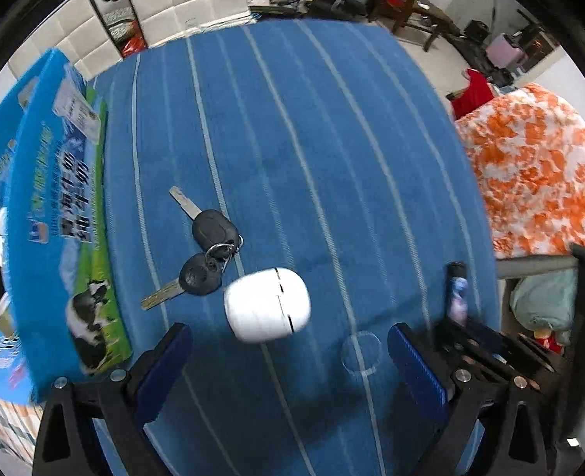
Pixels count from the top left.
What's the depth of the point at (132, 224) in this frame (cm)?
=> 15.7
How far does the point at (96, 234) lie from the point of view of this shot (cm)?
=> 13.9
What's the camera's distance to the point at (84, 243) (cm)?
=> 12.4
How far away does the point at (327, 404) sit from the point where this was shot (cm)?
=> 15.2
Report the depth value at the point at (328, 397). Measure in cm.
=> 15.3
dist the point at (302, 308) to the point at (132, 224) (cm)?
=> 14.5
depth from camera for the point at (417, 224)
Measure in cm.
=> 17.8
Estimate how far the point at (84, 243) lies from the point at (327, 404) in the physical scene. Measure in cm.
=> 22.2
